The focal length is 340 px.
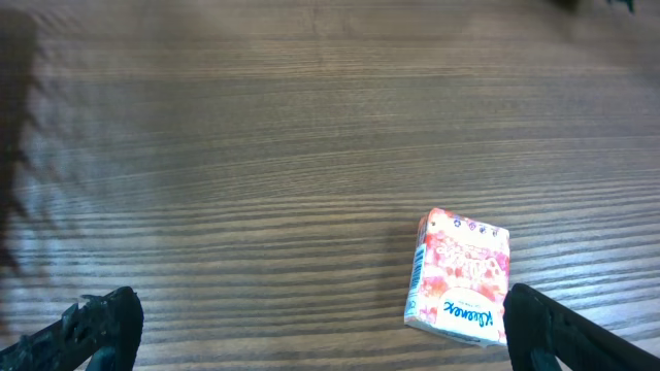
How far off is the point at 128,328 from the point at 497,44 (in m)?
0.405

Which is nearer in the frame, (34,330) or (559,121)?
(34,330)

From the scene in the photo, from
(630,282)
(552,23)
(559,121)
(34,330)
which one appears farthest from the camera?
(552,23)

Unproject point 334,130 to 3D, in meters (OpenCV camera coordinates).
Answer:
(0.003, -0.046, 0.276)

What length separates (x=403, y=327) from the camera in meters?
0.208

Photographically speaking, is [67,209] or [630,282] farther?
[630,282]

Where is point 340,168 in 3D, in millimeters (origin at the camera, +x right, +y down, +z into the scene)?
(7, -14, 259)

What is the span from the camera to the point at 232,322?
19.8cm

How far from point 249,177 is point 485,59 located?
0.271 meters

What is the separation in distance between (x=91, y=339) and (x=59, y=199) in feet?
0.646

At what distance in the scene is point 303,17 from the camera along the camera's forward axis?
1.121 feet

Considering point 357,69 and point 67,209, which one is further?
point 357,69

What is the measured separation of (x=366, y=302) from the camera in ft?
0.698

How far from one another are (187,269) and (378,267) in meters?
0.123

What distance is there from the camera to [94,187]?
227mm

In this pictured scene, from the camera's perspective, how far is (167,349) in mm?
187

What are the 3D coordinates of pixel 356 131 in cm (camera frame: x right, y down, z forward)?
(2.1, -4.5, 27.8)

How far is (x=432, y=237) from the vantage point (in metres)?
0.211

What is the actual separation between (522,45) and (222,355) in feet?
1.337

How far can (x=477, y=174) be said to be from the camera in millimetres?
272

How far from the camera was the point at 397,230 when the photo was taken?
24.0 cm

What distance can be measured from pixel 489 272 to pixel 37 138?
324 mm

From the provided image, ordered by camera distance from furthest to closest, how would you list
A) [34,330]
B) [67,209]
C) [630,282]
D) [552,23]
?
[552,23] → [630,282] → [67,209] → [34,330]
